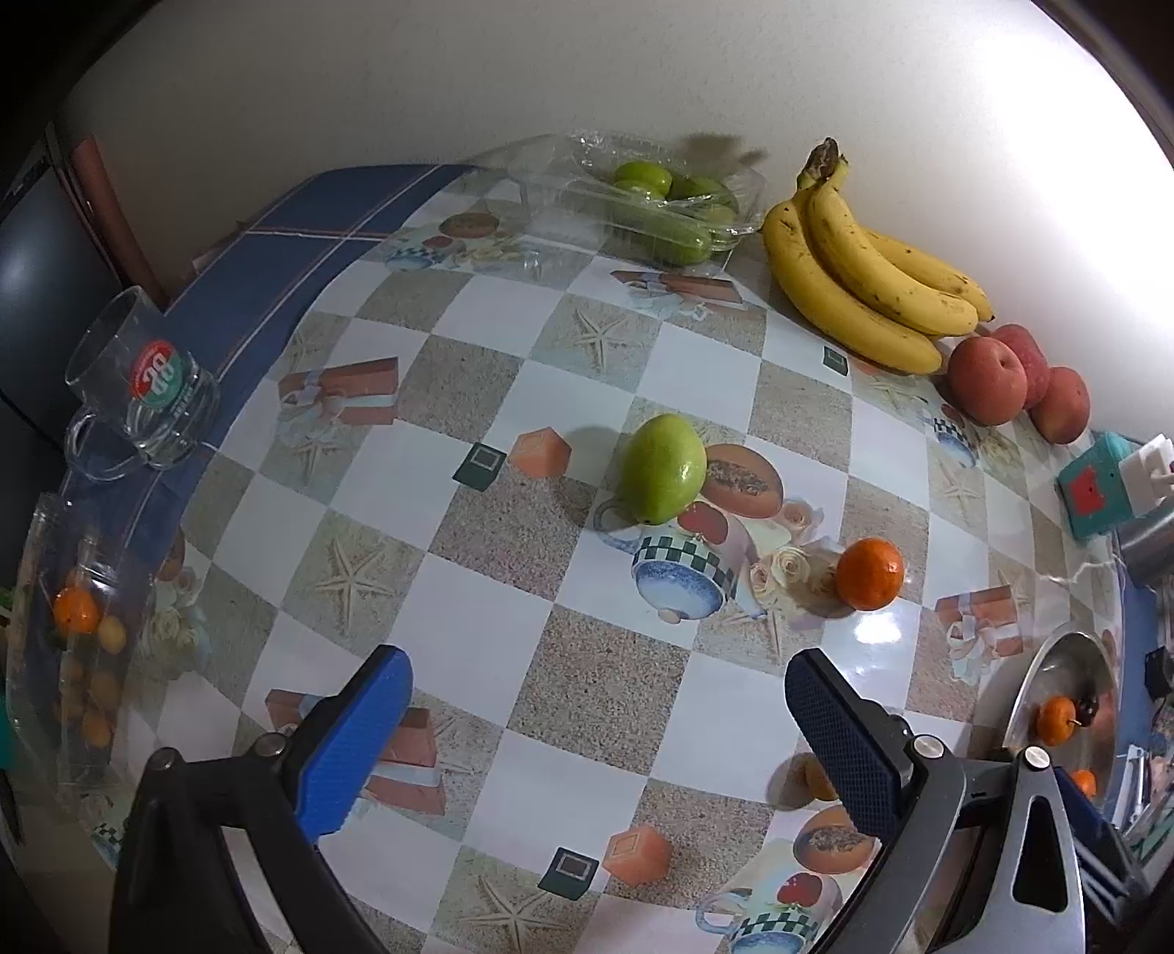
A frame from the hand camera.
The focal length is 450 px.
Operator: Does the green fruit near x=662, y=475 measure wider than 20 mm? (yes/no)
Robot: Yes.
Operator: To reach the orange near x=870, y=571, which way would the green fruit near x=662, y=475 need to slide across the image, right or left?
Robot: Right.
